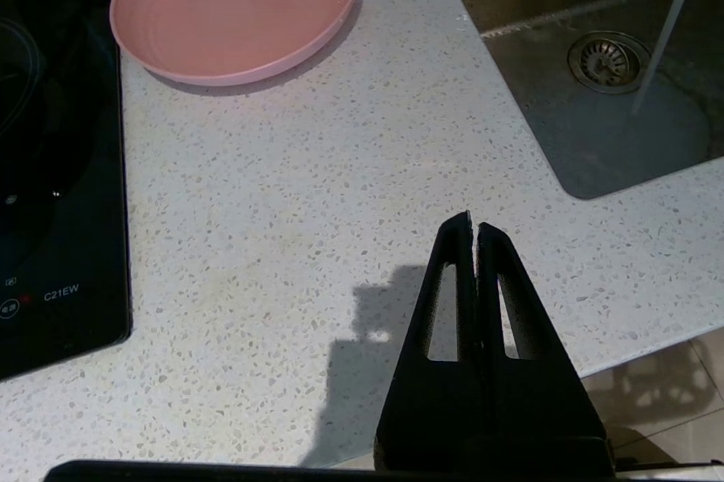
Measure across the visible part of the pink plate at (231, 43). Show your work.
Physical span ≈ 15.3 cm
Edge pixels: (117, 43), (327, 43)
Apparent span = 327 - 117 = 210 px
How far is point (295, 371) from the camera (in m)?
0.258
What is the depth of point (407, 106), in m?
0.329
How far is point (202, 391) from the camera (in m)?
0.255
